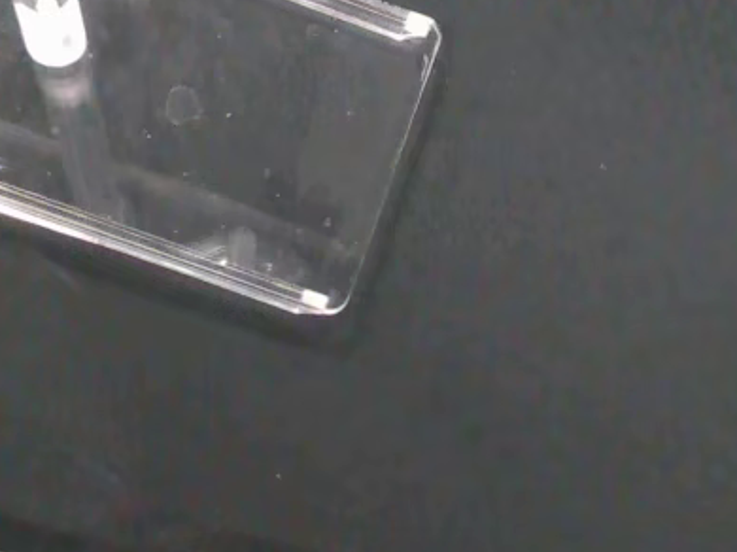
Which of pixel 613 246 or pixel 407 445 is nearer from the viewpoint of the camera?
pixel 407 445

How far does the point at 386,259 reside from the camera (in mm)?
314

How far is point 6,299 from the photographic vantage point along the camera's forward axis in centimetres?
29.8

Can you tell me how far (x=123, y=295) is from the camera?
0.990 feet

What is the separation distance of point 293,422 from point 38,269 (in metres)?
0.08

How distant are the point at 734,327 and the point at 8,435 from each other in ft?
0.64

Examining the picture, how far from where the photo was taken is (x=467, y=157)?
327mm

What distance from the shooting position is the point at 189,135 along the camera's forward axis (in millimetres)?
317

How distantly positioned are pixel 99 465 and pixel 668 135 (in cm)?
18.4

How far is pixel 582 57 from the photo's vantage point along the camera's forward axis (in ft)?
1.12

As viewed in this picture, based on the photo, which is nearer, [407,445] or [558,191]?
[407,445]

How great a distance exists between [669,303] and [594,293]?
22 mm

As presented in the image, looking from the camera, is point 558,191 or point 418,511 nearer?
point 418,511

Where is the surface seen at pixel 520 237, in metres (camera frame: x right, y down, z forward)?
(0.043, -0.011, 0.322)

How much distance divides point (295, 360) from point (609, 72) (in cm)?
12.9

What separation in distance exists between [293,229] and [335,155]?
2.5 cm

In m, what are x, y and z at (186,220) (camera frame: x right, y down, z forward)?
(-0.049, -0.015, 0.310)

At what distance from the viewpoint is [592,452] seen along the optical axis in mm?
306

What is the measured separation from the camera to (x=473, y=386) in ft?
1.01

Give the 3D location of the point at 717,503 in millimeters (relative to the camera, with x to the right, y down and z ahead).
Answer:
(92, 60, 306)

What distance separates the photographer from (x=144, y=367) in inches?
11.70
